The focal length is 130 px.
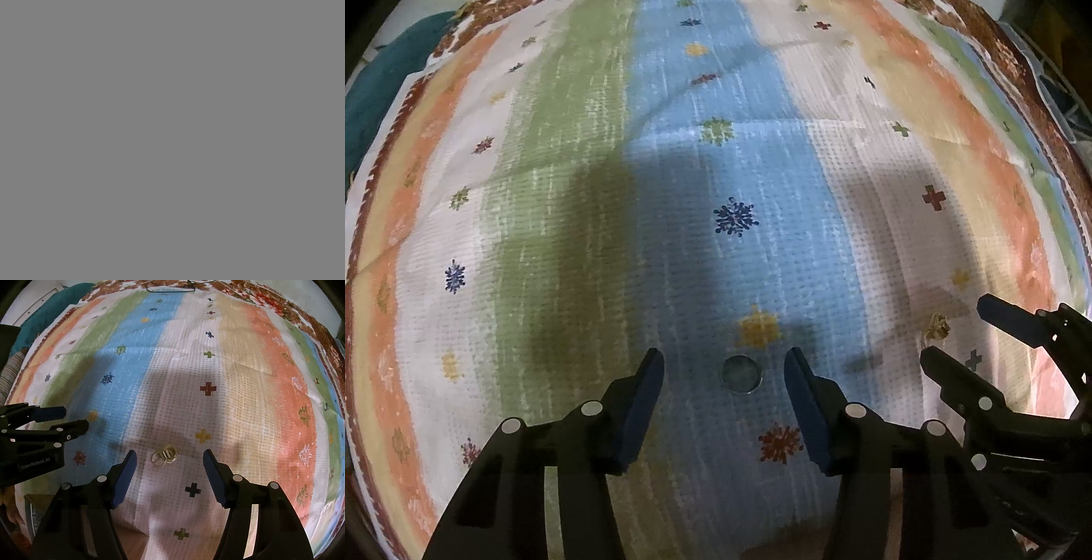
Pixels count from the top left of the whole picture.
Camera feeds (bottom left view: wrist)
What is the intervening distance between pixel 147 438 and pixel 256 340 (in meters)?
0.278

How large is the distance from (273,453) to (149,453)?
0.502 feet

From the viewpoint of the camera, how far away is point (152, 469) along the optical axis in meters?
0.130

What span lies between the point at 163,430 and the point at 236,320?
1.004 feet

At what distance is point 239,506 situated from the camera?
50 mm

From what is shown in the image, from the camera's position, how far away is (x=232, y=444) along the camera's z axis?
5.27 inches

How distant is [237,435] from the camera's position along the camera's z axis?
13.7 cm

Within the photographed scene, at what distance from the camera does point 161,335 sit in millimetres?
194

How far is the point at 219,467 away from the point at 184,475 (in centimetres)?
5.2

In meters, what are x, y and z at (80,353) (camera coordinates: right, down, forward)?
(-0.190, -0.139, 0.200)

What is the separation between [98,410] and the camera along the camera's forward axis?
0.156 metres

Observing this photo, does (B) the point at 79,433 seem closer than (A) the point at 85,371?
Yes

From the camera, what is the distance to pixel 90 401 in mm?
162

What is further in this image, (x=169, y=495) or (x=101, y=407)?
(x=101, y=407)

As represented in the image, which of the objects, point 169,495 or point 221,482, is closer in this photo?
point 221,482

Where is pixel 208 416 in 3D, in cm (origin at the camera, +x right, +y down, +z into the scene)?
(4.1, -0.5, 14.5)

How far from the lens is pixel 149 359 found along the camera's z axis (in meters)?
0.177

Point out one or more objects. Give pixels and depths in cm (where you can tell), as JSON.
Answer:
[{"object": "striped cloth", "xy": [237, 387], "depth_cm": 15.5}, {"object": "thin dark cord", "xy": [170, 289]}, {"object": "teal cushion", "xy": [43, 312]}]
